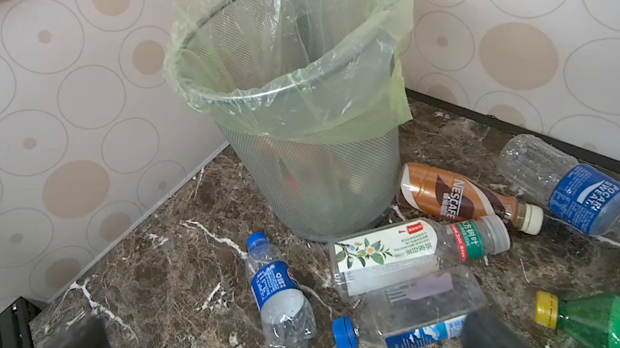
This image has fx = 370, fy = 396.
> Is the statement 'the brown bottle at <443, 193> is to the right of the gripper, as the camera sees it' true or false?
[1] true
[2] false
1
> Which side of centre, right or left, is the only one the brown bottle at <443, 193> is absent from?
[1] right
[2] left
2
